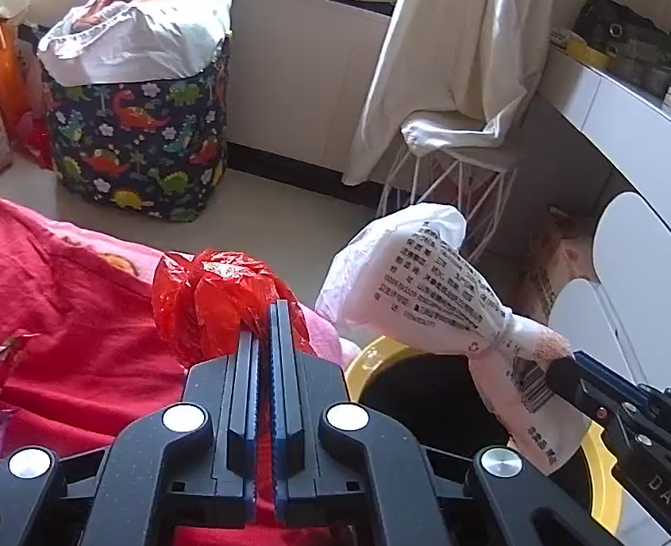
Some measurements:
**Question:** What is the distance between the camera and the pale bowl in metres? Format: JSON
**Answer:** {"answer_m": null}

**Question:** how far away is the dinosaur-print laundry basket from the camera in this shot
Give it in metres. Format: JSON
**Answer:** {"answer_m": 1.121}

